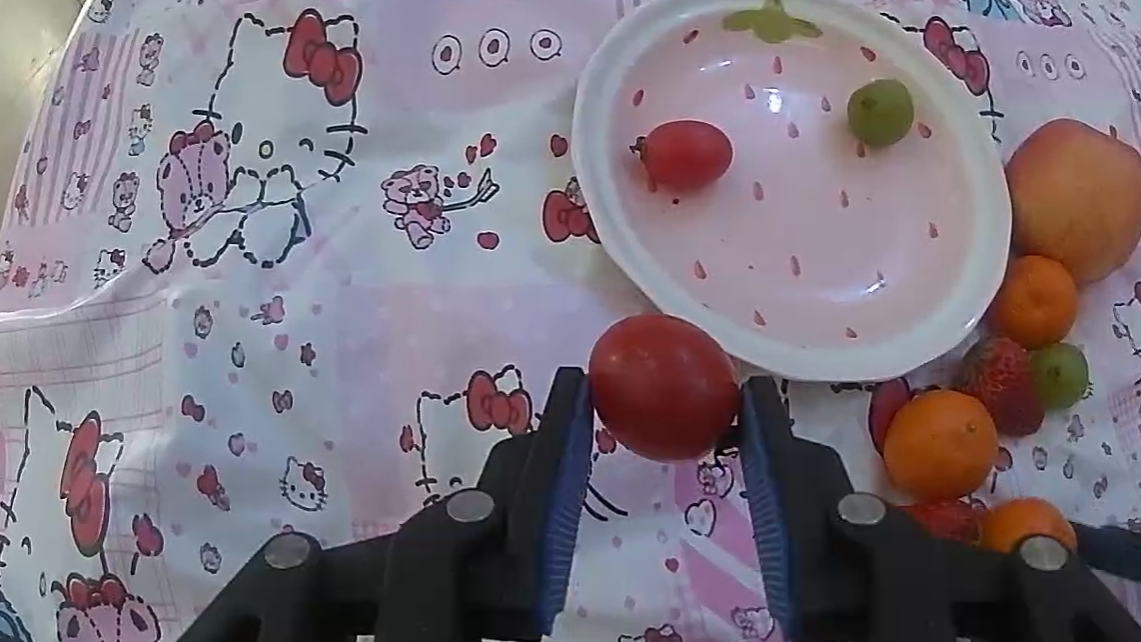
Is the small red tomato at (660,381) too wide to fit between the fingers when they open to 7 cm?
Answer:
no
In camera depth, does carrying the strawberry at (994,372) to the small red tomato at (660,381) take it farther from the lens or closer to the lens?
Answer:
closer
I need the strawberry at (994,372) at the small red tomato at (660,381). Do I move it left or right in the picture?
Answer:
left
